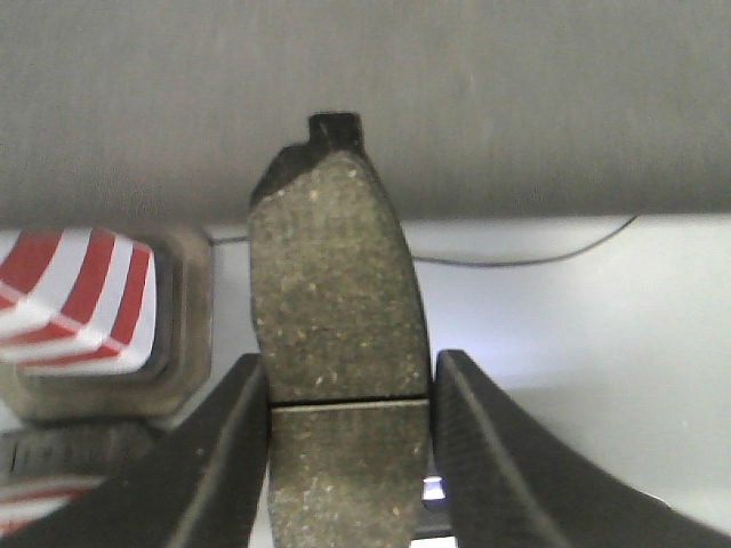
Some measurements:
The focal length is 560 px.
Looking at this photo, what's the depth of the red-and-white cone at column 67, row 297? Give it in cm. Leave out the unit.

77.4

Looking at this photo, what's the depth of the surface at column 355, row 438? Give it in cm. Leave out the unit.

11.5

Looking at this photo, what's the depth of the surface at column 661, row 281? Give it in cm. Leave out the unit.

101.0

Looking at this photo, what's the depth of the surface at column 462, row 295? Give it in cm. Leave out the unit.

108.2

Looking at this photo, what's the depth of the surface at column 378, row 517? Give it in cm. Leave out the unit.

11.9

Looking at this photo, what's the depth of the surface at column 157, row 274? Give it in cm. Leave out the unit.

106.2

